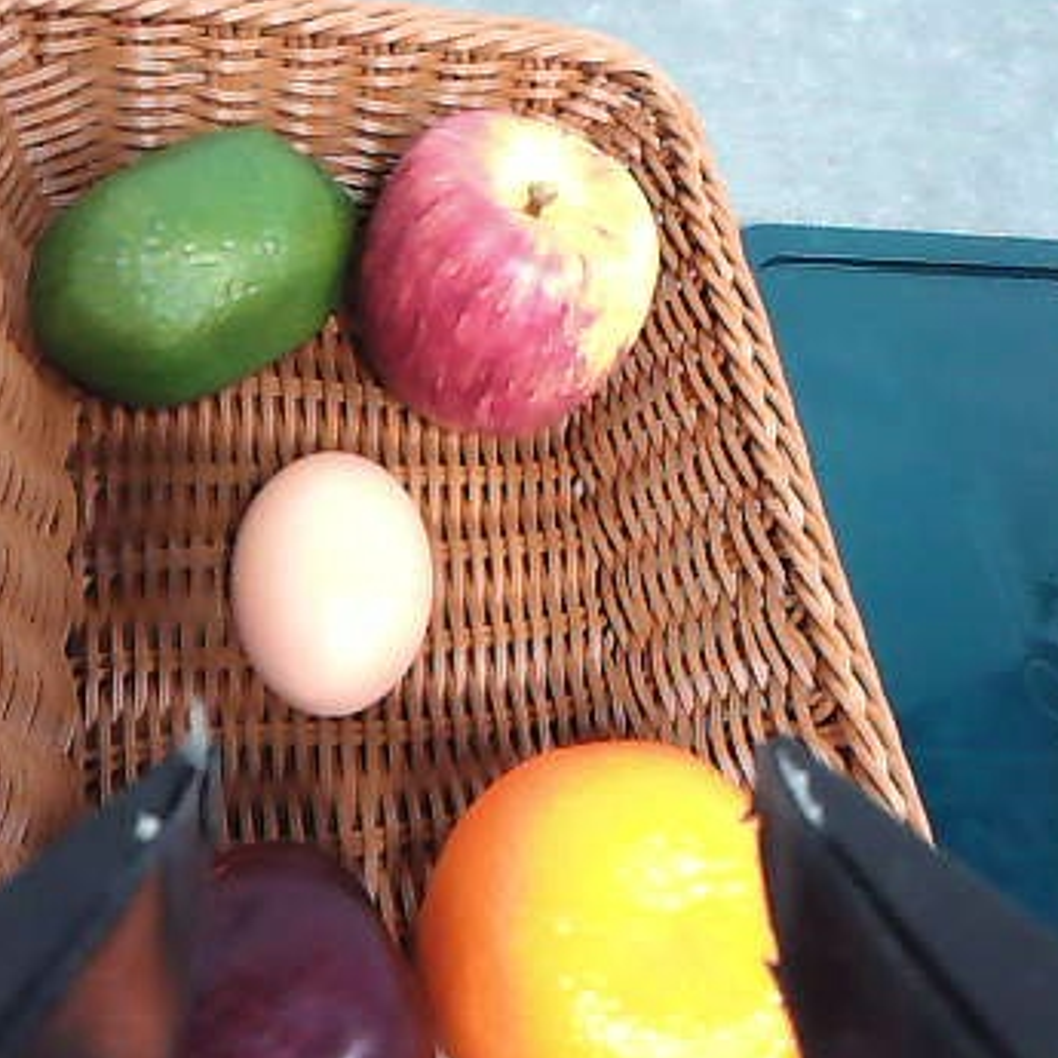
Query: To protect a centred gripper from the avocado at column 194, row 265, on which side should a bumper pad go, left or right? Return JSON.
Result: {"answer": "left"}
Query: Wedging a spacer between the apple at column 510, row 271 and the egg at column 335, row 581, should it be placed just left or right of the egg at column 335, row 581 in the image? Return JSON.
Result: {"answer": "right"}
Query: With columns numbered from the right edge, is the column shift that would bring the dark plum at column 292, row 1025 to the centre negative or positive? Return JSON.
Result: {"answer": "negative"}
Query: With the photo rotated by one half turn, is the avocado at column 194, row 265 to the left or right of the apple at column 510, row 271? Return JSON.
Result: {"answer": "right"}
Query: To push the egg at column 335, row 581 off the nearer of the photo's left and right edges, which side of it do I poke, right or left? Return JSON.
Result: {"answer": "right"}
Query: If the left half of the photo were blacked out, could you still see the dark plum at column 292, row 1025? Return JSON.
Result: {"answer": "no"}
